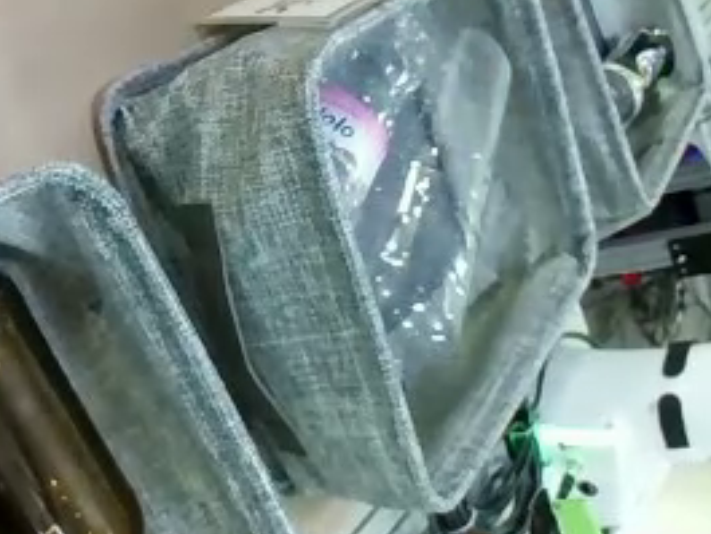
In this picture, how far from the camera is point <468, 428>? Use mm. 493 millimetres from the camera.
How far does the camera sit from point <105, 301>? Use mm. Roughly 347 millimetres from the viewpoint.
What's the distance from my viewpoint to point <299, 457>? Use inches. Approximately 17.7 inches.
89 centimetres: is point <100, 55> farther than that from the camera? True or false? false
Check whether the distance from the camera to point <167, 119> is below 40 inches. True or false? true
